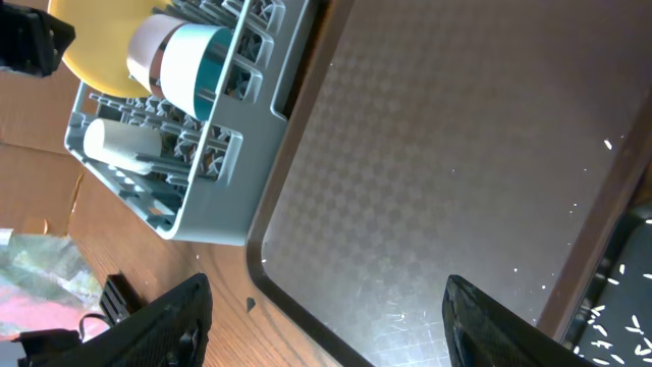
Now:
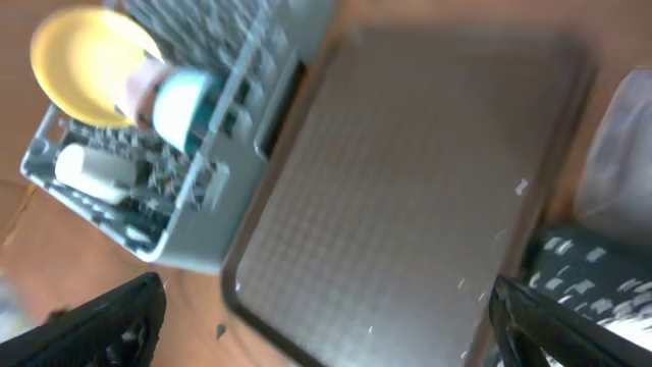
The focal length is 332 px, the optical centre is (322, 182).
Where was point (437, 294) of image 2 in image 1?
[485, 279]
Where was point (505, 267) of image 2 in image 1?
[580, 250]
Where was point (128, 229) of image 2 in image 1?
[156, 203]
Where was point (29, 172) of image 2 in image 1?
[71, 147]
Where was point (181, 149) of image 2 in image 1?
[193, 115]
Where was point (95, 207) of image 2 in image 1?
[126, 180]
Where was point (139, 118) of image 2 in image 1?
[151, 83]
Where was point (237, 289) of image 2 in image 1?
[263, 262]
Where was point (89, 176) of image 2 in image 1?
[111, 150]
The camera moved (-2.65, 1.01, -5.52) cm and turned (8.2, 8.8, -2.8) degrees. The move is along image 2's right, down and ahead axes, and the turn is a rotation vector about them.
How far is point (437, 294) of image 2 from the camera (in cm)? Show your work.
In image 1: (485, 279)
Lens distortion: small
Corrected for the turn = (485, 279) rotated by (-8.2, -8.8, 2.8) degrees = (427, 332)
Disparity in y = 332 - 294 = 38 px
Pixels from centre = 332 - 182 = 150 px
Depth = (focal length * move down - pixels from centre * move ahead) / disparity = (332 * 1.01 - 150 * (-5.52)) / 38 = (335.32 - (-828)) / 38 = 1163.32 / 38 = 30.6 cm
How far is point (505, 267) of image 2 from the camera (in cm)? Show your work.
In image 1: (580, 250)
Lens distortion: small
Corrected for the turn = (580, 250) rotated by (-8.2, -8.8, 2.8) degrees = (510, 303)
Disparity in y = 303 - 267 = 36 px
Pixels from centre = 303 - 182 = 121 px
Depth = (focal length * move down - pixels from centre * move ahead) / disparity = (332 * 1.01 - 121 * (-5.52)) / 36 = (335.32 - (-667.92)) / 36 = 1003.24 / 36 = 27.9 cm
